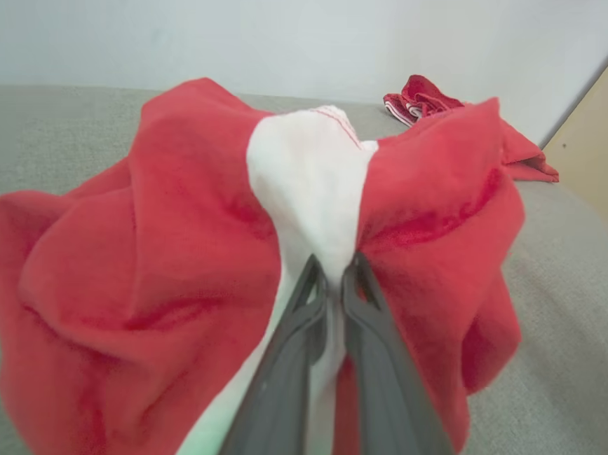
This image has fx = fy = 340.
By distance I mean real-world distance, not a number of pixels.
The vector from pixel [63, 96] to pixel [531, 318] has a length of 37.2 cm.
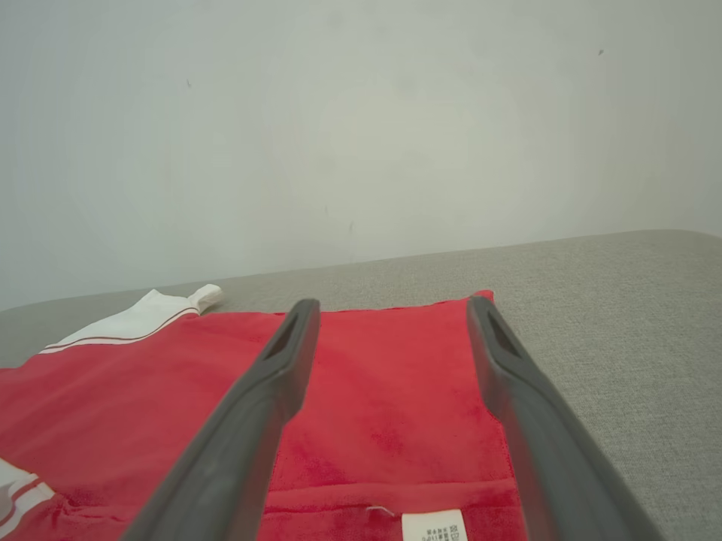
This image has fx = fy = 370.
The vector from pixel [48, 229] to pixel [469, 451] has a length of 82.3 cm.
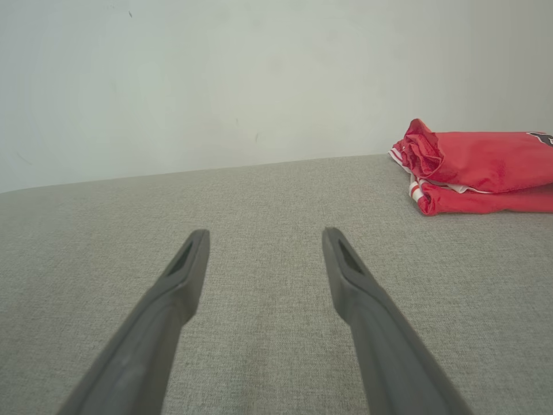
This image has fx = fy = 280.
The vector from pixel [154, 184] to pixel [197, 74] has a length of 25.2 cm.
